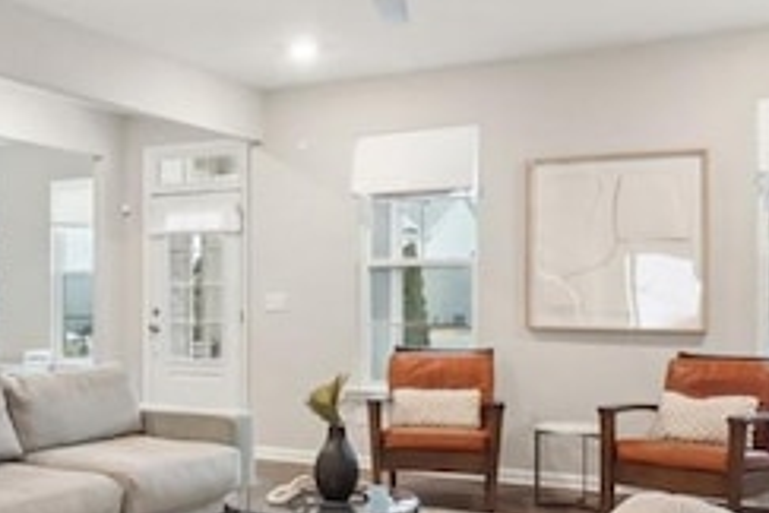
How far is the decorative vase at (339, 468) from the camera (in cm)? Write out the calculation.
Opposite edges: (336, 424), (336, 503)
Actual size ≈ 30.6 cm
Size in the image = 503 - 424 = 79 px
Focal length ≈ 990 px
Depth = focal length × actual size / size in the image = 990 × 30.6 / 79 = 383.5 cm
